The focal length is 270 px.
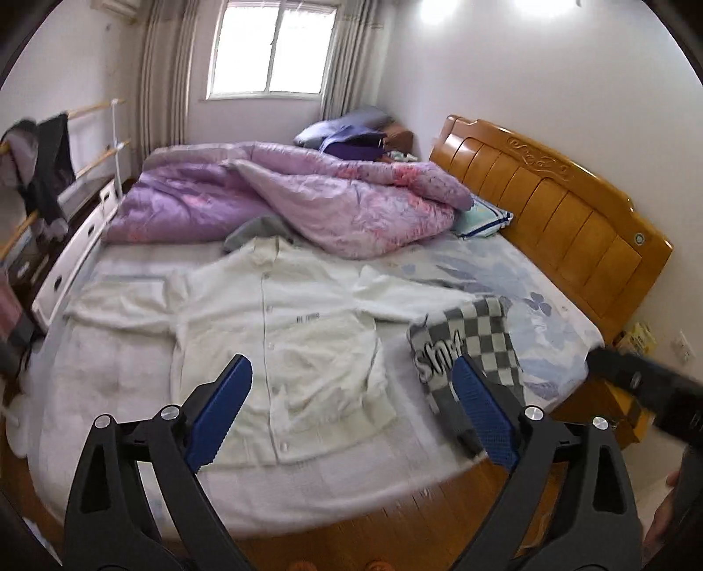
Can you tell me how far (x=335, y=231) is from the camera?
0.91 metres

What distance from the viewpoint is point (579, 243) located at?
2.948ft

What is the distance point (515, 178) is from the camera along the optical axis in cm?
119.8

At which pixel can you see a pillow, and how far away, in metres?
(483, 220), 1.227 metres

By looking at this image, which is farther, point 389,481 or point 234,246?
point 234,246

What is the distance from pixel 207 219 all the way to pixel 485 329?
2.989 feet

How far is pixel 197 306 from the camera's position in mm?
585

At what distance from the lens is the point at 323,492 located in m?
0.34

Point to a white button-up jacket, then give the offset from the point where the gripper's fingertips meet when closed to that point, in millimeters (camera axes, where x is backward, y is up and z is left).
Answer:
(281, 334), offset (-456, -83, 162)

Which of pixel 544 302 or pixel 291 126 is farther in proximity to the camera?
pixel 291 126

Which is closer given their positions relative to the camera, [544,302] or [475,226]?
[544,302]

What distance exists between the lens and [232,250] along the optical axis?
2.565ft

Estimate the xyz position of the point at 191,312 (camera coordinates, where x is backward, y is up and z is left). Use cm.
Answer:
(-56.4, -7.2, 39.2)

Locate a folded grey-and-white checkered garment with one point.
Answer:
(470, 347)

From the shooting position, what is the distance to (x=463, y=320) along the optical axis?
0.59 meters

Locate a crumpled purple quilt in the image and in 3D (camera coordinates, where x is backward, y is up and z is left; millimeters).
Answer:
(286, 198), at (-901, 301, 239)

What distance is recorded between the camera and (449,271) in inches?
38.03

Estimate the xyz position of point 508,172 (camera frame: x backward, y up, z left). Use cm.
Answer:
(-123.8, 62.5, -87.6)

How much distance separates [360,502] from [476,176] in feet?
5.54

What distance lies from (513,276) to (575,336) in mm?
385

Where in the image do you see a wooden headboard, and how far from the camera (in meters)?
(549, 211), 1.030 meters

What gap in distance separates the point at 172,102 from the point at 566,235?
348.5 cm
